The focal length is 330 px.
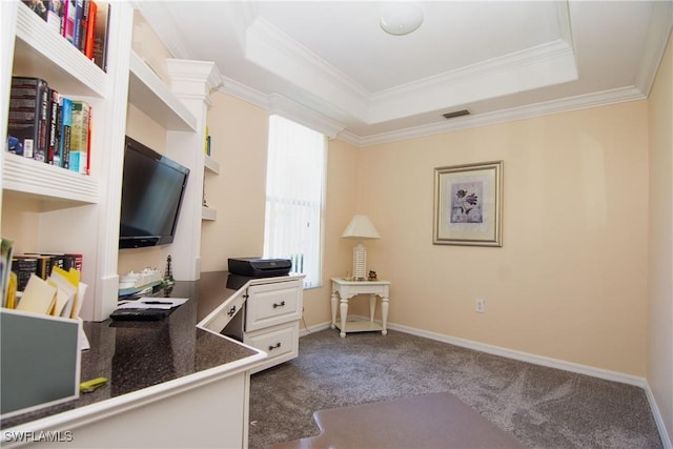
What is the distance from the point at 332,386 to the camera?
7.36 ft

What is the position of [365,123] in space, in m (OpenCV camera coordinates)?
(0.31, -1.09, 3.52)

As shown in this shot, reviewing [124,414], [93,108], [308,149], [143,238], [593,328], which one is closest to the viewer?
[124,414]

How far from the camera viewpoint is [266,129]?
119 inches

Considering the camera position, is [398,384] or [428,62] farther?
[428,62]

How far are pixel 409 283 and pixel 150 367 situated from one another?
3137 millimetres

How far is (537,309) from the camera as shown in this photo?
2.86 metres

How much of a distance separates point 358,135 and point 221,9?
7.45 ft

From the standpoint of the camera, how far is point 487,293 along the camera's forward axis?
3.12m

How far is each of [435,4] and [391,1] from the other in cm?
47

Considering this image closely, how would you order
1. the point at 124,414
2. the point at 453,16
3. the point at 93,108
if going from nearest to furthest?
the point at 124,414 → the point at 93,108 → the point at 453,16

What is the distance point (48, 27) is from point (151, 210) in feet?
3.11

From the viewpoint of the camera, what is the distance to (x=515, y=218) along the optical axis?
3.01m

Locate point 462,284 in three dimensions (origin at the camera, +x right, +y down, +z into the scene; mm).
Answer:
(1265, 603, 3275)

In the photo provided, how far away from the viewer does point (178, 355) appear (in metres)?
0.87

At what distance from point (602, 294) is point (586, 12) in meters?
2.05

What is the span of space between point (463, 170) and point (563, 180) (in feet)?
2.78

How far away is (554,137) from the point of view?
2848 millimetres

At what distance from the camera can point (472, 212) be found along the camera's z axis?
3227 millimetres

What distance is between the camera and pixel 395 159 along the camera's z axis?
3.82m

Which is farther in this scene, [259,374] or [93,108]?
[259,374]

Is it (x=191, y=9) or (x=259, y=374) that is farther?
(x=259, y=374)

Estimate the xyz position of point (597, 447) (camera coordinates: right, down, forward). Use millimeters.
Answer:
(1359, 1160, 1692)
